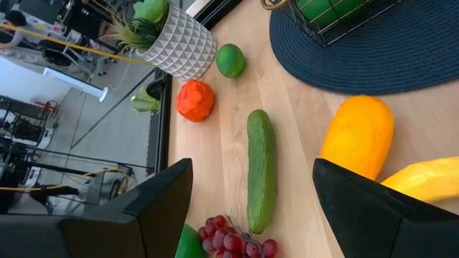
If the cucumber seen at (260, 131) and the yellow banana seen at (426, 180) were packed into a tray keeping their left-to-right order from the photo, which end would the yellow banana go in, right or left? right
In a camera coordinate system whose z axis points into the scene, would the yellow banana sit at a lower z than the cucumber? yes
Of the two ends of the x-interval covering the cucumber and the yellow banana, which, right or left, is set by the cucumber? left
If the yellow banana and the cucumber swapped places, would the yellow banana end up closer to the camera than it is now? no
